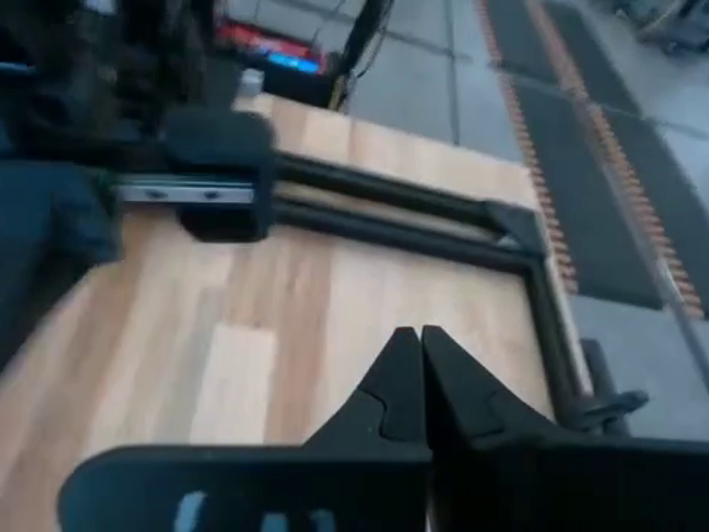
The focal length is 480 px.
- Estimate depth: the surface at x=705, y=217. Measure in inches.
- Approximately 78.5 in.
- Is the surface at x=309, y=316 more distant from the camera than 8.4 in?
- Yes
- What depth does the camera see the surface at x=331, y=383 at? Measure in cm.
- Roughly 33.8 cm.
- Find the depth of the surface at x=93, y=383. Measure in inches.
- Close to 11.6 in.
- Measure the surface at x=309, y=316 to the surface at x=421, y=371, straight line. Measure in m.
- 0.285 m
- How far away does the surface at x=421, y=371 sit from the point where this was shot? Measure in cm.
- It's about 8.4 cm away.
